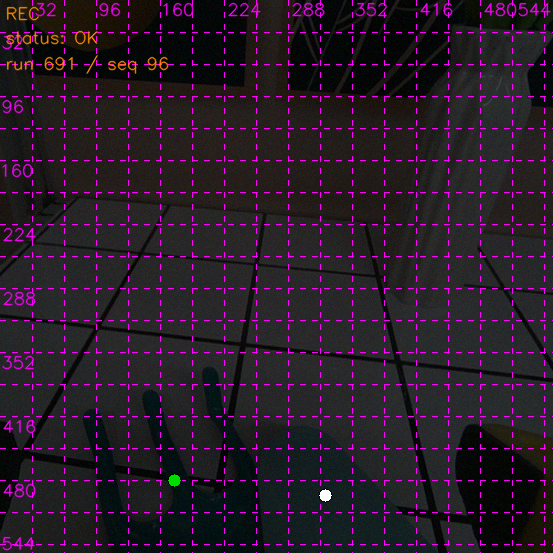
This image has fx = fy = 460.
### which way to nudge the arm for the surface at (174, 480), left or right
Left

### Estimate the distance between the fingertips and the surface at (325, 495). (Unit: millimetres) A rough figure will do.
121 mm

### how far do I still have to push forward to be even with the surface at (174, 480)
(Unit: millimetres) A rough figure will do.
77 mm

